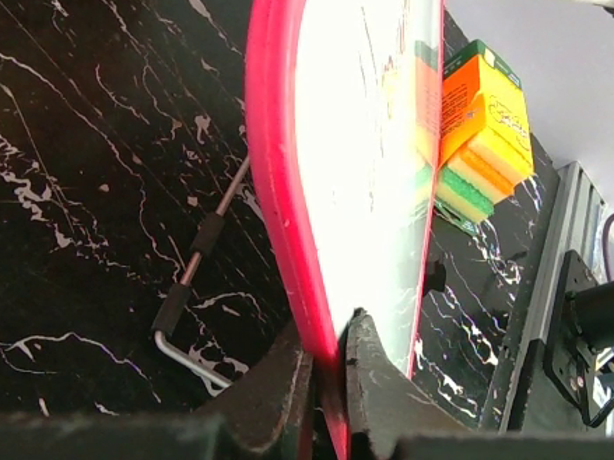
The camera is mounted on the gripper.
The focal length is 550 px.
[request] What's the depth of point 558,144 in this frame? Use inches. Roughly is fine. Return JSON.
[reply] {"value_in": 30}
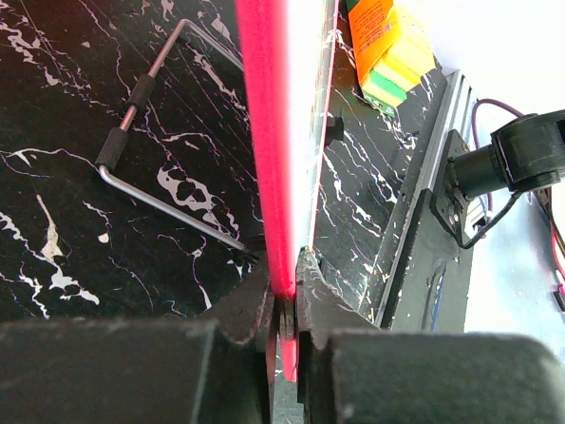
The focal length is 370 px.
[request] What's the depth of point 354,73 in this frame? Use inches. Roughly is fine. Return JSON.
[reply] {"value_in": 18}
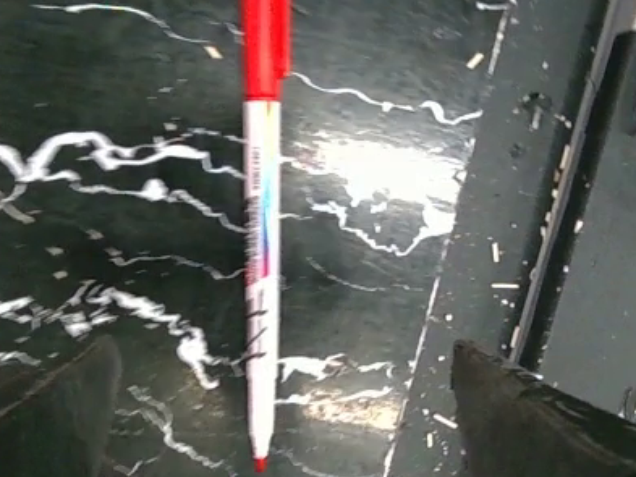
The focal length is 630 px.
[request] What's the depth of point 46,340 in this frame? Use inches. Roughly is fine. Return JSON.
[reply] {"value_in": 8}
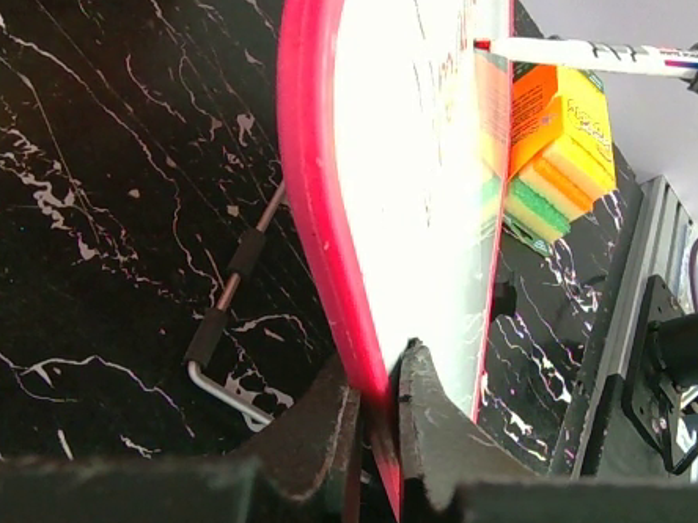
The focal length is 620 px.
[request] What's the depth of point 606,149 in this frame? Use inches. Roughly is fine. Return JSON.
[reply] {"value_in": 18}
